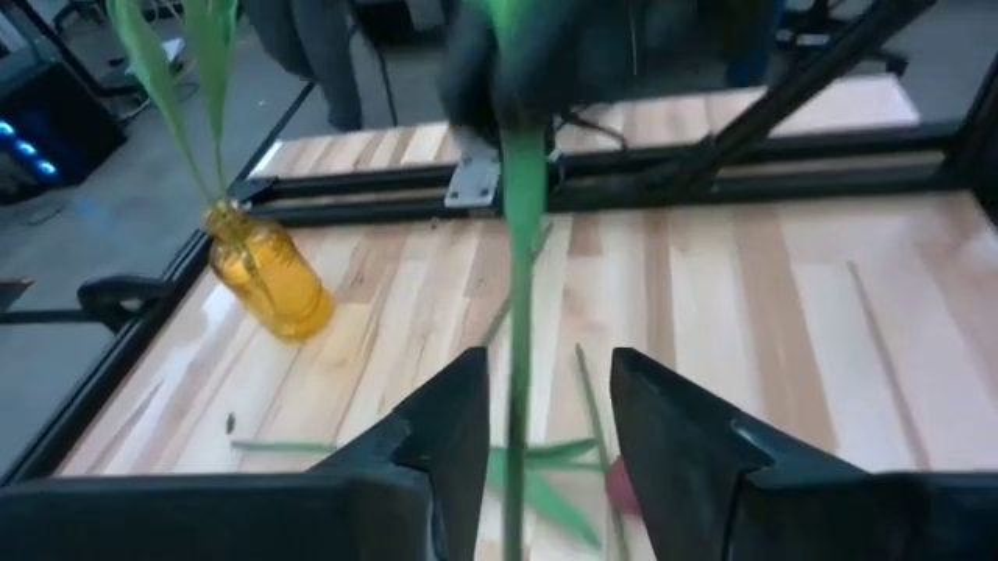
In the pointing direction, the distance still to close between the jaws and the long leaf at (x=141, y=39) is 172 millimeters.
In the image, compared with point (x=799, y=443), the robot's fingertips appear higher.
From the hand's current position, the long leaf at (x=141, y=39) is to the left.
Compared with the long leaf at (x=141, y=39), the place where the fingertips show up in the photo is lower.
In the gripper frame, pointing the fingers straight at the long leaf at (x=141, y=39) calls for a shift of 187 millimeters to the left and 85 millimeters up.
